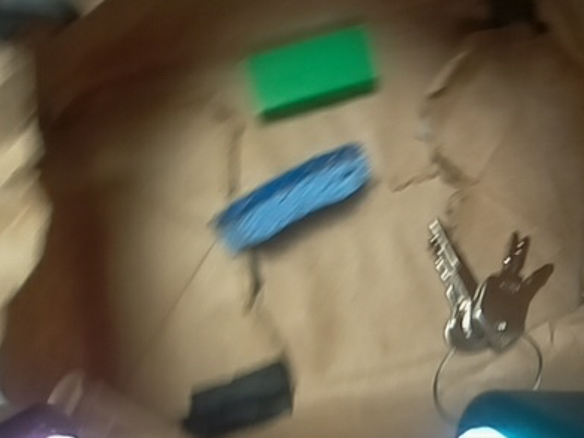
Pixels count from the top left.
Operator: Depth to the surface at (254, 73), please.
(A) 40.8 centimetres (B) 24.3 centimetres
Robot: (B)
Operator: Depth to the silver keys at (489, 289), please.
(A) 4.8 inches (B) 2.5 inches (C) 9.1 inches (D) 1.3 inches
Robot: (C)
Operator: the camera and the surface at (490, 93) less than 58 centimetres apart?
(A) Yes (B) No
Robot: (A)
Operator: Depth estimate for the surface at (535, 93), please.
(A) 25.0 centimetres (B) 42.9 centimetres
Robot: (A)
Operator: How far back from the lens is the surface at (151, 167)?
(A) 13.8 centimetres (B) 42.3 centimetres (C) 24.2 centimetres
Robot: (C)
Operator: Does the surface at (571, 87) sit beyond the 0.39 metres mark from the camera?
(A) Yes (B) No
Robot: (B)
